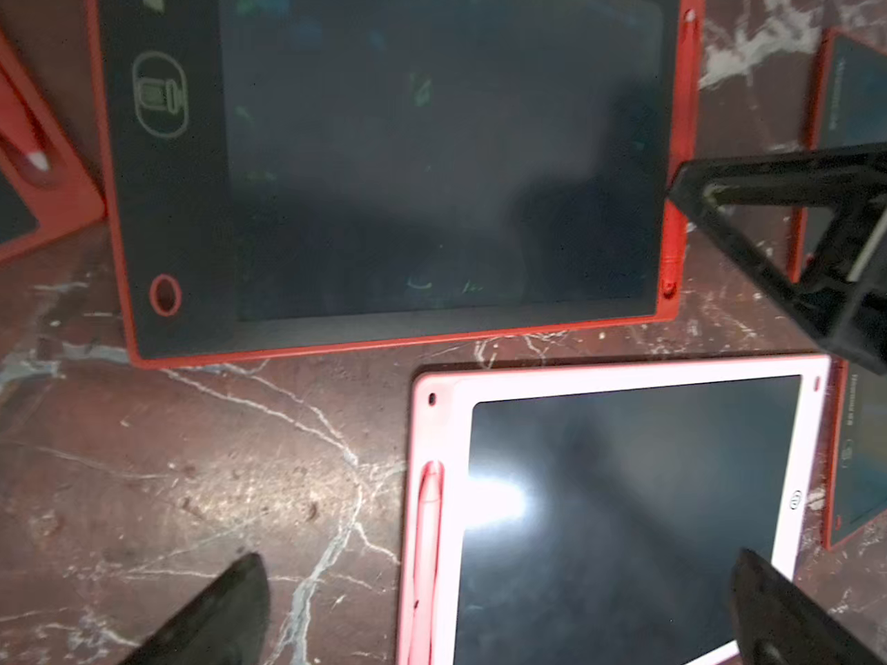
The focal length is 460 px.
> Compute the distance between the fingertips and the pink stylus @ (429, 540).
10.2 cm.
